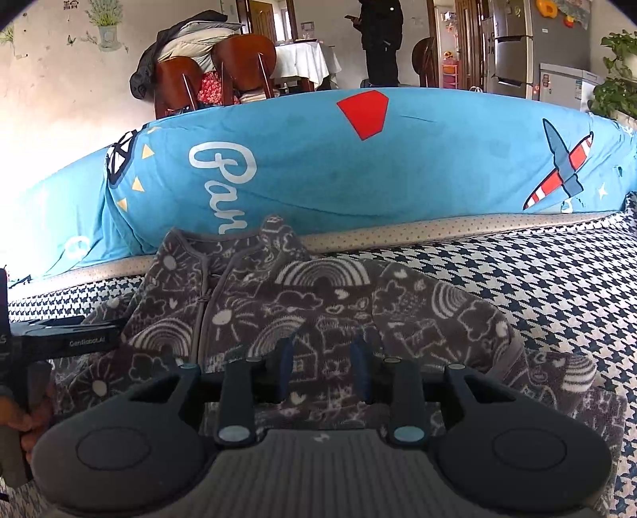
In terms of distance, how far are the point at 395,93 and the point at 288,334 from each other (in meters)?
0.298

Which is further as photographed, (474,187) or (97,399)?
(474,187)

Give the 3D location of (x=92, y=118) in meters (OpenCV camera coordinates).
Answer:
(-1.165, -0.803, 1.008)

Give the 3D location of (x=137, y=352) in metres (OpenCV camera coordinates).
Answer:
(-0.166, 0.068, 0.226)

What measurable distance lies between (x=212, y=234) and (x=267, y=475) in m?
0.332

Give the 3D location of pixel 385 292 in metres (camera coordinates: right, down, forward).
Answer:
(0.056, 0.013, 0.253)

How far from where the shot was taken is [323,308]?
246 mm

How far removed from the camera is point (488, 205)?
335 millimetres

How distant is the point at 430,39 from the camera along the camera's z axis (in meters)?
1.447

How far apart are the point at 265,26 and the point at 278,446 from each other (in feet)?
14.568

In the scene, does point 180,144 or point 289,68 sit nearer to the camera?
point 180,144

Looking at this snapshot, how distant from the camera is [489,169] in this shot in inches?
12.53

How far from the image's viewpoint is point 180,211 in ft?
1.119

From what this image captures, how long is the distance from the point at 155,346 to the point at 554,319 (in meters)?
0.370

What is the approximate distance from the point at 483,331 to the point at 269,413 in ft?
0.552

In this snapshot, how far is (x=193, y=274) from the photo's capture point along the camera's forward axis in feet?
0.939

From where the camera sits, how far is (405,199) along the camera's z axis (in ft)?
1.102

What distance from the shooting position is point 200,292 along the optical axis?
27.2cm

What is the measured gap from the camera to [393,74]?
2.205m

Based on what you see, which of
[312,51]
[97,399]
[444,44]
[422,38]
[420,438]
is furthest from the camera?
[444,44]

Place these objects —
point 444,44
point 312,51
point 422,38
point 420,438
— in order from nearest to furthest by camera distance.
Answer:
point 420,438 < point 312,51 < point 422,38 < point 444,44

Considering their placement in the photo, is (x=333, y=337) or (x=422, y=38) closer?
(x=333, y=337)

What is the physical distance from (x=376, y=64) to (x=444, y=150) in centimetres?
263.5
